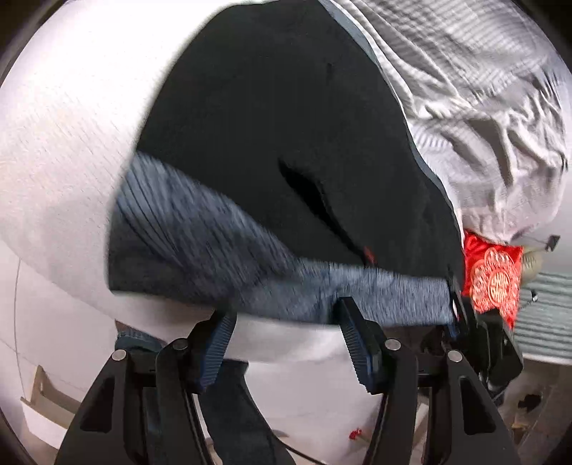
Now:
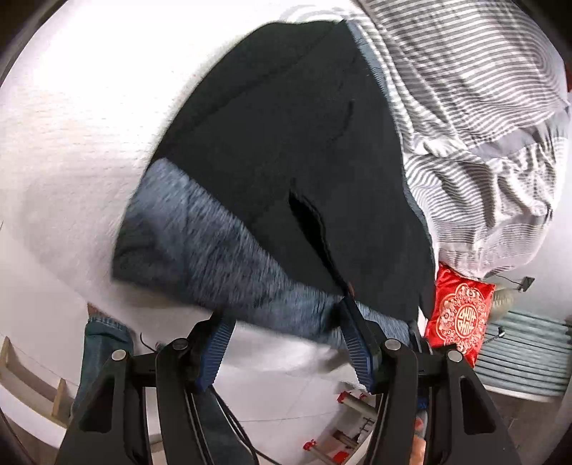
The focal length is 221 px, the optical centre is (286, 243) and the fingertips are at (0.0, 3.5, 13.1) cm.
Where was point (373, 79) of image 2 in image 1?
[358, 48]
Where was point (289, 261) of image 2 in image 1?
[293, 234]
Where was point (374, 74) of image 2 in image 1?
[357, 43]
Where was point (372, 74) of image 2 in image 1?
[356, 43]
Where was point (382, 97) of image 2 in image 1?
[372, 64]
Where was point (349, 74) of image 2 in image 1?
[331, 47]
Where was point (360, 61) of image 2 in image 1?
[340, 32]
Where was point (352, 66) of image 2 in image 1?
[333, 39]
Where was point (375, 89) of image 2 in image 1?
[363, 57]
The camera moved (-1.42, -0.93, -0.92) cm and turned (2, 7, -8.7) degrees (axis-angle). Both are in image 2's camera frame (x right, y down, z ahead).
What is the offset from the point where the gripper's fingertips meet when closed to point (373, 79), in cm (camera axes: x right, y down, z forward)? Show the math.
In image 1: (358, 48)
Lens distortion: too large to triangulate
Depth ~ 19.2 cm
Right of the camera ~ 10.2 cm
Down from the camera ~ -19.3 cm
Offset = (right, down, depth) - fingertips = (10.2, -19.3, 19.2) - (0.0, 3.5, 13.1) = (10.2, -22.8, 6.1) cm
Is that point where the fingertips would close? no
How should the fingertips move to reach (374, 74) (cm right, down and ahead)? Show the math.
In image 1: (357, 43)
Lens distortion: too large to triangulate
Depth ~ 19.3 cm
Right of the camera ~ 10.5 cm
Down from the camera ~ -20.3 cm
Offset = (right, down, depth) - fingertips = (10.5, -20.3, 19.3) - (0.0, 3.5, 13.1) = (10.5, -23.8, 6.2) cm
Is that point where the fingertips would close? no
